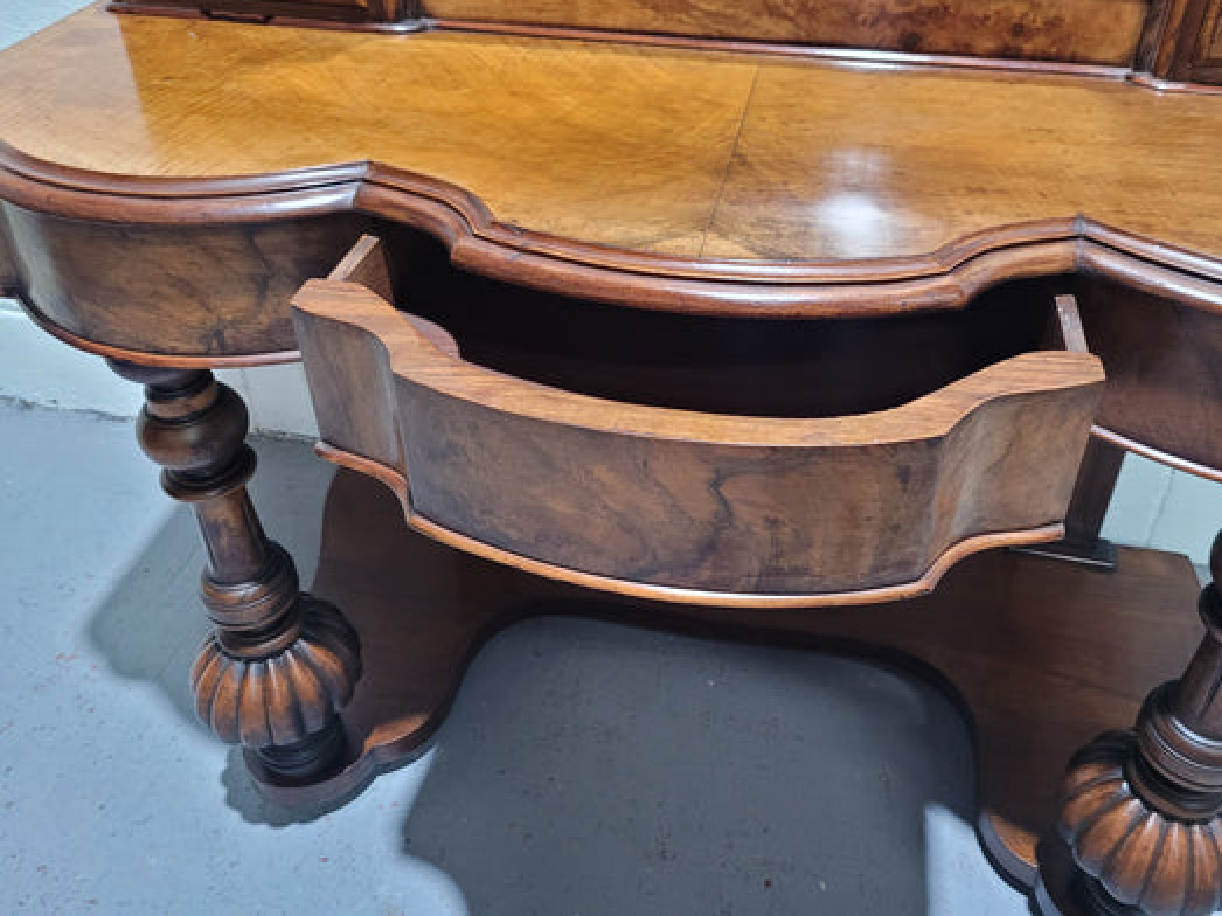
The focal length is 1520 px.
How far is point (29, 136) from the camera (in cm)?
110.7
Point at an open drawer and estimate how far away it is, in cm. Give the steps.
Location: (692, 435)
Opposite edges: (314, 393), (1071, 470)
Size in pixels = sqrt((1071 - 314)**2 + (470 - 393)**2) = 761 px
Real size ~ 48.1 cm
Depth = focal length * real size / size in pixels = 1520 * 48.1 / 761 = 96.1 cm
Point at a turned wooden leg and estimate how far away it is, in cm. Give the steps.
Location: (248, 592)
Opposite edges: (174, 372), (314, 779)
Size in pixels = sqrt((314 - 174)**2 + (779 - 372)**2) = 430 px
Real size ~ 38.7 cm
Depth = focal length * real size / size in pixels = 1520 * 38.7 / 430 = 136.8 cm
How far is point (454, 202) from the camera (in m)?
1.037
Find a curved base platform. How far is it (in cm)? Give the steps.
Location: (954, 634)
Opposite edges: (316, 592), (1171, 676)
Size in pixels = sqrt((1171 - 316)**2 + (676 - 592)**2) = 859 px
Real size ~ 90.4 cm
Depth = focal length * real size / size in pixels = 1520 * 90.4 / 859 = 160.0 cm
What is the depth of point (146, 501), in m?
1.864
